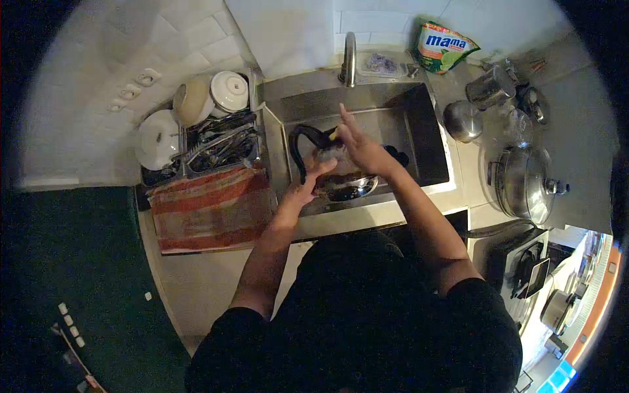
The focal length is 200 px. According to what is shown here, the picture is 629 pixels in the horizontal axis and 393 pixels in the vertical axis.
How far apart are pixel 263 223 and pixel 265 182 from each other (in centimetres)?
12.5

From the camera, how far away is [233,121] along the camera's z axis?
49.8 centimetres

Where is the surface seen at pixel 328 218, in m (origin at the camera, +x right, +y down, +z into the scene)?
(0.031, 0.050, 0.587)

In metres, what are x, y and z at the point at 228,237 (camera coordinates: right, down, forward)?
(-0.289, 0.115, 0.601)

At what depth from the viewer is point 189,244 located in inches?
23.85

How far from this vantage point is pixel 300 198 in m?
0.441

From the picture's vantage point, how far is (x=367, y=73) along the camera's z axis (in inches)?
21.00

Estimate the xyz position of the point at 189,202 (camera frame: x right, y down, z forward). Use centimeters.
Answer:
(-43.5, 0.2, 58.5)

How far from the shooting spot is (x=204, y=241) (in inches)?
23.91

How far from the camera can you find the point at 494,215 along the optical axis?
0.544 m

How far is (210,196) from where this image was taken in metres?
0.580

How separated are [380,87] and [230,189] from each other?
0.698m

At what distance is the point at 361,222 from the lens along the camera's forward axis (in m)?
0.581

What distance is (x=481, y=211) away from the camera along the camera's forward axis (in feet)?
1.818

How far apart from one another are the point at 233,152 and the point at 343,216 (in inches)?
14.37
